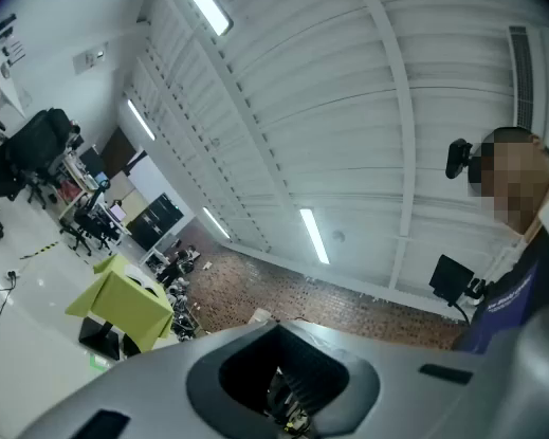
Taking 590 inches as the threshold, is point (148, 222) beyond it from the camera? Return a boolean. false
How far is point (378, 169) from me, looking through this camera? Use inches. It's about 61.9 inches away.
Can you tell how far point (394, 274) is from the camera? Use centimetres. The camera is 212.5 centimetres from point (394, 274).
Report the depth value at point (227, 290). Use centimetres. Around 386.7 centimetres.
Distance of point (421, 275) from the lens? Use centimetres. Its depth is about 189.4 centimetres.
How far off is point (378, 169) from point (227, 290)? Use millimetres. Approximately 4084 millimetres.
